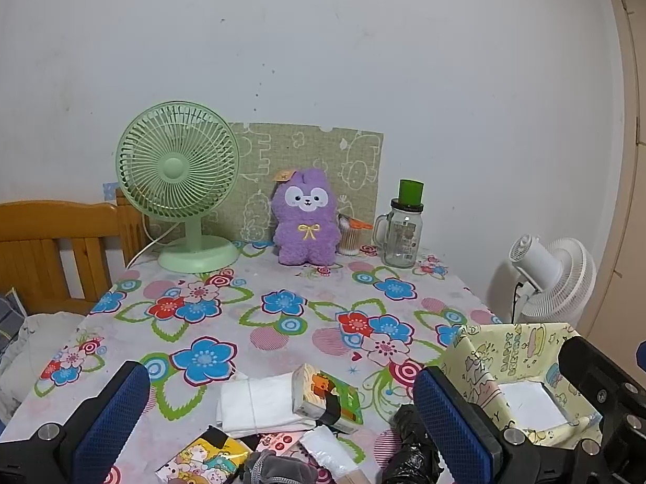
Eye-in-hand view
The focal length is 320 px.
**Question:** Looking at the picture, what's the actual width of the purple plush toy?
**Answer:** approx. 4.8 inches

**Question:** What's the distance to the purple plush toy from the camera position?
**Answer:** approx. 25.2 inches

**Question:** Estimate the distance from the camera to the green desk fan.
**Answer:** approx. 18.7 inches

